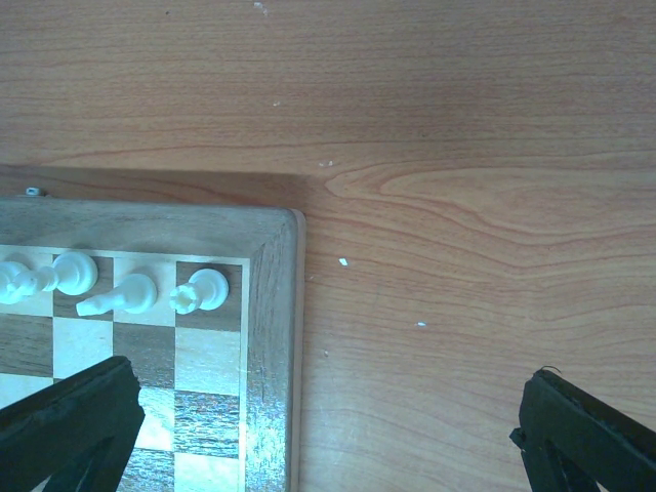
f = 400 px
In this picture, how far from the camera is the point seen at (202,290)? The point seen at (202,290) sits about 6.5 in away.
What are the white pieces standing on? The white pieces are standing on a checkered game board.
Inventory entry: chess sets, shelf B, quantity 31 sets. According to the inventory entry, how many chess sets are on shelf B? The entry lists 31 sets on shelf B.
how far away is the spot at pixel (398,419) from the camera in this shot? That's 7.8 in.
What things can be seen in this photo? A chessboard with several white chess pieces, a wood-grain table with a few tiny bits on it, and two dark gripper fingers are in view.
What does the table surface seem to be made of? Wood or wood-look laminate
